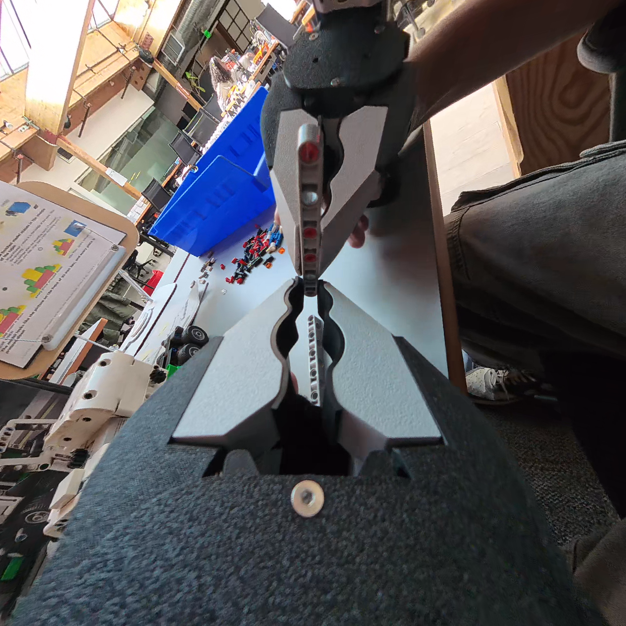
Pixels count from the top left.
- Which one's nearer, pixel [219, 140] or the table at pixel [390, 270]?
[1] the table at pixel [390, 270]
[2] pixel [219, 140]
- [1]
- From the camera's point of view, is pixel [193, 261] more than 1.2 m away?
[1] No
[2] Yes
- [1]
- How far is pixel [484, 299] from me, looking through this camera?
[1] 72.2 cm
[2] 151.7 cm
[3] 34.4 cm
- [3]
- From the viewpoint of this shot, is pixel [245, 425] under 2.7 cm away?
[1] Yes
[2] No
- [2]
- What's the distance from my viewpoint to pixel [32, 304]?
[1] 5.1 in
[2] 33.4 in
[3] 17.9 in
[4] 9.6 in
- [3]
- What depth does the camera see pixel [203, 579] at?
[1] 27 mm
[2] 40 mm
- [2]
